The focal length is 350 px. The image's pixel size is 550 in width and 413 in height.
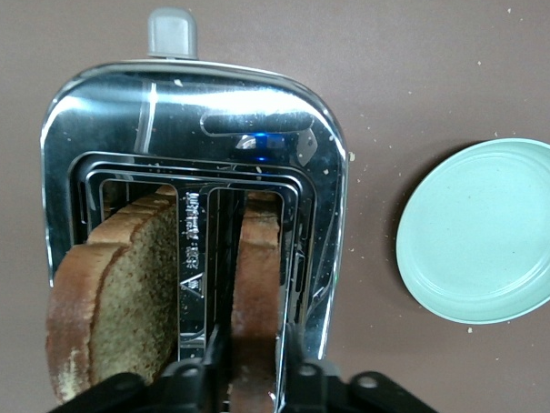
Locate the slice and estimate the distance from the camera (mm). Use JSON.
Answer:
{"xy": [257, 261], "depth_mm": 150}

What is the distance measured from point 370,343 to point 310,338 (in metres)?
0.25

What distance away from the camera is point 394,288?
389 mm

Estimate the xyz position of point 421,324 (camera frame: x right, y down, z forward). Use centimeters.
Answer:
(17.0, 13.7, 40.2)

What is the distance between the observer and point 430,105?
1.096 feet

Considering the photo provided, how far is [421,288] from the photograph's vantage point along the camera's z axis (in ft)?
1.22

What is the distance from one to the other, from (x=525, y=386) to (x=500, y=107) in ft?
1.13

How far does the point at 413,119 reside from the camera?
0.34 meters

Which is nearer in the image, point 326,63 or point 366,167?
point 326,63

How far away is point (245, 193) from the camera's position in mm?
190

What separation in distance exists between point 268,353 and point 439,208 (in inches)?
11.06

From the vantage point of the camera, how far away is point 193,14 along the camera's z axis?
1.027 feet

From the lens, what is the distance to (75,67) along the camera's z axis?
0.32 meters

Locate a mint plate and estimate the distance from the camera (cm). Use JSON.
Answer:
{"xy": [485, 228], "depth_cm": 36.3}

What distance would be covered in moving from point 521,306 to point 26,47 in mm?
554

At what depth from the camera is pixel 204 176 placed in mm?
166

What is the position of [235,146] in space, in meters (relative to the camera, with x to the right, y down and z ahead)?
(-0.018, -0.028, 0.162)

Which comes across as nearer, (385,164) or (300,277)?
(300,277)

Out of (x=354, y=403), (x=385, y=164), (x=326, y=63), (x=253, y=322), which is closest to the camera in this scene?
(x=354, y=403)
